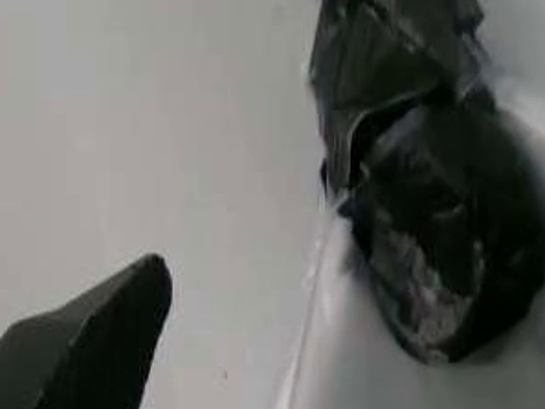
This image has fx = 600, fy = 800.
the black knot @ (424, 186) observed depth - 0.18 m
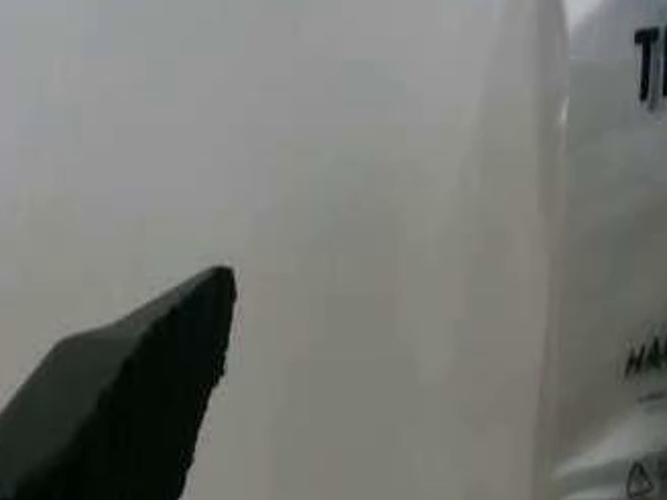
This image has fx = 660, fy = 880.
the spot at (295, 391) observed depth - 0.45 m
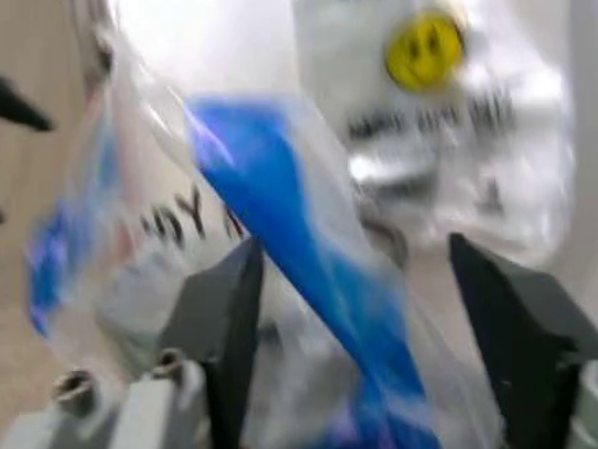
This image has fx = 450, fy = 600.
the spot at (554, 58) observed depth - 0.37 m
